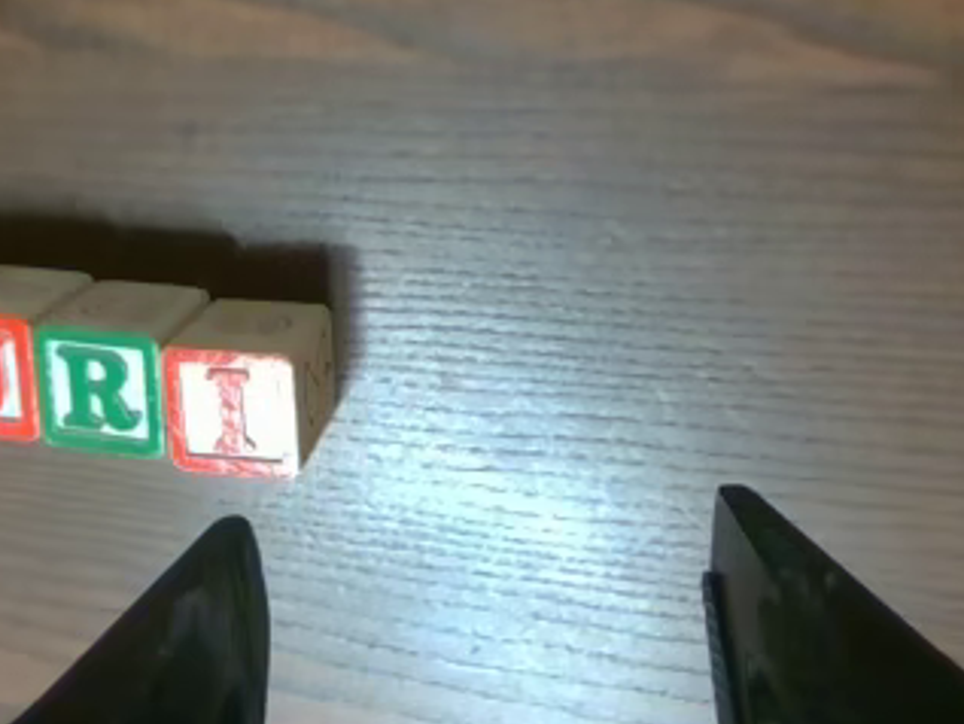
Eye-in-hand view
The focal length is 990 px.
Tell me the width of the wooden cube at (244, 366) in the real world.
Something like 37 mm.
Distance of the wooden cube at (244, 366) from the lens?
210 mm or so.
